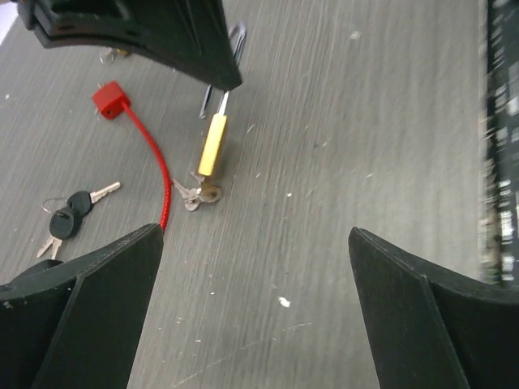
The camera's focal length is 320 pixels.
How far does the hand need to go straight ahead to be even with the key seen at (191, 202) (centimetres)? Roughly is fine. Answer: 9 centimetres.
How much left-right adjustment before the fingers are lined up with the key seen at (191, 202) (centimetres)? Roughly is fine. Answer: Left by 6 centimetres.
